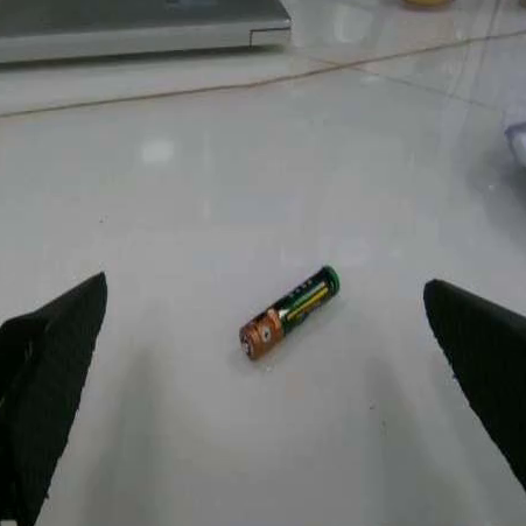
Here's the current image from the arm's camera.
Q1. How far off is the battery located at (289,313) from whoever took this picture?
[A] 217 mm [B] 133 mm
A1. [B]

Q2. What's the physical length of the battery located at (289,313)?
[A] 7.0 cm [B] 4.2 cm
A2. [B]

